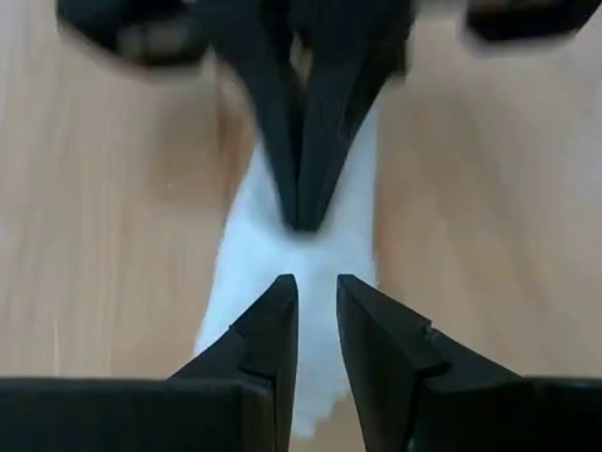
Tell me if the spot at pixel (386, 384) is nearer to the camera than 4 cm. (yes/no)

no

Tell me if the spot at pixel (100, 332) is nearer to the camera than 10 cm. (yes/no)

no

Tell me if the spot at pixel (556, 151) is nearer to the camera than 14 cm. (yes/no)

no

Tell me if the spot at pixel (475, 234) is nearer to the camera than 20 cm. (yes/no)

yes

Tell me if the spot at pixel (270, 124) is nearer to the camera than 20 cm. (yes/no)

yes

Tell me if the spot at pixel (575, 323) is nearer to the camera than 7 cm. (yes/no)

no

